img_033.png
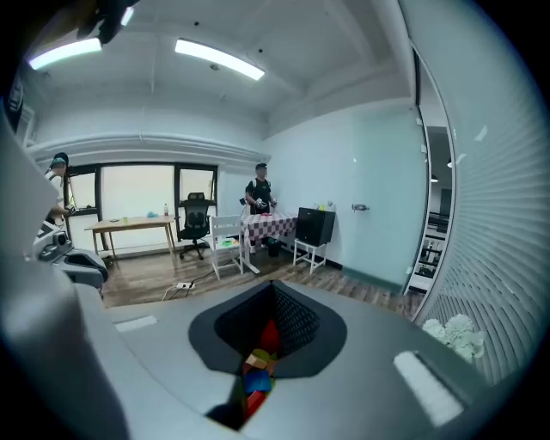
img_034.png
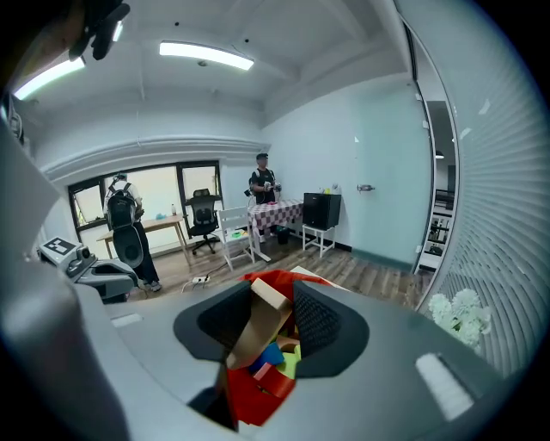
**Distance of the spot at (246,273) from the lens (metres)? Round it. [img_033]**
1.8

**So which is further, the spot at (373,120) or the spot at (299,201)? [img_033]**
spot at (299,201)

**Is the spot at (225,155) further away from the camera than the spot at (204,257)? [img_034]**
Yes

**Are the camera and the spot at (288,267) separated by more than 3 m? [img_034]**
No

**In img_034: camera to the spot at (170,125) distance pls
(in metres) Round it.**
1.8

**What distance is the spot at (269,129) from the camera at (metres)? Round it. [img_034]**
2.7

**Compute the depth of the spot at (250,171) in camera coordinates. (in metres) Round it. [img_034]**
3.1

